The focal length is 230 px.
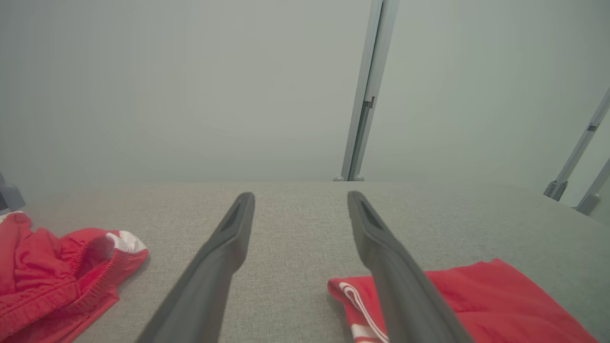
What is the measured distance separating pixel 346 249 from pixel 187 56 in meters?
0.57

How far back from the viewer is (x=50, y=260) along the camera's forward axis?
17.6 centimetres

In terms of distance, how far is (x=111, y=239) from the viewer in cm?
20.4

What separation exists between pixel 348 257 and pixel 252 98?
0.51m

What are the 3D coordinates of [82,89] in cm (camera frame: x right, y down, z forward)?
(-52.8, -22.1, 52.7)

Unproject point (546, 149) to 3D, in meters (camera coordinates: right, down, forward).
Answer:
(0.961, -0.131, 0.897)

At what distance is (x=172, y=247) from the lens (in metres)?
0.26

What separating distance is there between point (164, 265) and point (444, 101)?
0.84 m

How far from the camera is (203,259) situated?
2.76 inches

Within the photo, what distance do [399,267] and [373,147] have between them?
750 mm

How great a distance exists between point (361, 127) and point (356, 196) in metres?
0.68

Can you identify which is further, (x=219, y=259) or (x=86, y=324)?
(x=86, y=324)

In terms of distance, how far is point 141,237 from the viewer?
274 millimetres

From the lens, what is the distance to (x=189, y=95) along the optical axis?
0.59 meters

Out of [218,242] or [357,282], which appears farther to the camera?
[357,282]

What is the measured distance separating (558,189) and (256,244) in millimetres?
1389

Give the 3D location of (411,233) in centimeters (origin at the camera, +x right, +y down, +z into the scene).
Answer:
(14.3, 6.9, 31.9)

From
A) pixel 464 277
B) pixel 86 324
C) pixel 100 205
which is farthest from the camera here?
pixel 100 205

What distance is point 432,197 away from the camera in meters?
0.43

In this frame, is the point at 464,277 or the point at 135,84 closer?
the point at 464,277

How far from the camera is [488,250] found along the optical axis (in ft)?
0.98

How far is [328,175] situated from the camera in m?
0.79

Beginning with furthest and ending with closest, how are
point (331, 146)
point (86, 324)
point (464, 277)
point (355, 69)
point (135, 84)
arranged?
point (331, 146)
point (355, 69)
point (135, 84)
point (464, 277)
point (86, 324)
